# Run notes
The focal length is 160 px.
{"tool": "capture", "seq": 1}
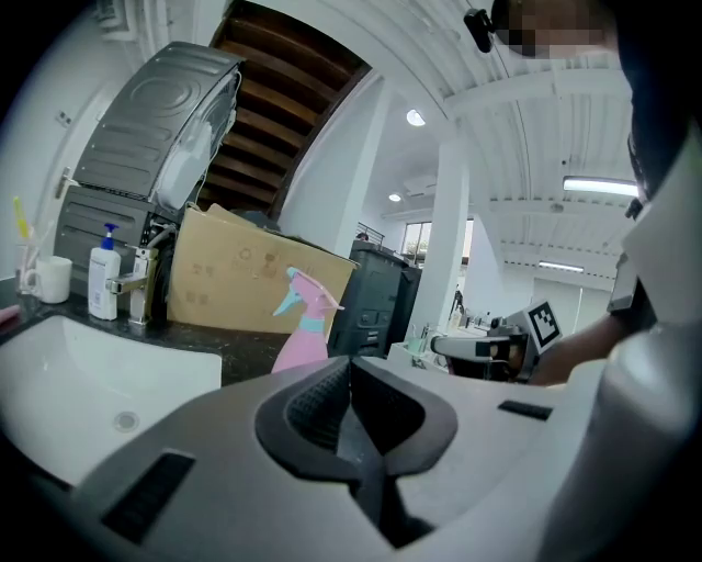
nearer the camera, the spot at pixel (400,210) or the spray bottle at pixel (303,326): spray bottle at pixel (303,326)
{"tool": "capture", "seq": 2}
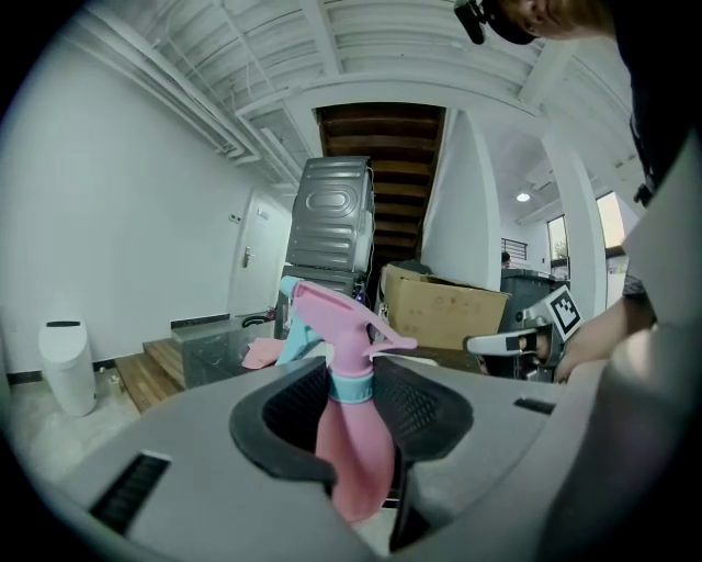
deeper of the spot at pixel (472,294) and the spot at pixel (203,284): spot at pixel (203,284)
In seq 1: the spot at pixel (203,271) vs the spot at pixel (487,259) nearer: spot at pixel (203,271)
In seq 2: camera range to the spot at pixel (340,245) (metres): 1.030
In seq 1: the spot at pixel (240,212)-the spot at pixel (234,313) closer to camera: spot at pixel (234,313)
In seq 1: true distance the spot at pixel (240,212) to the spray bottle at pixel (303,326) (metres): 1.335
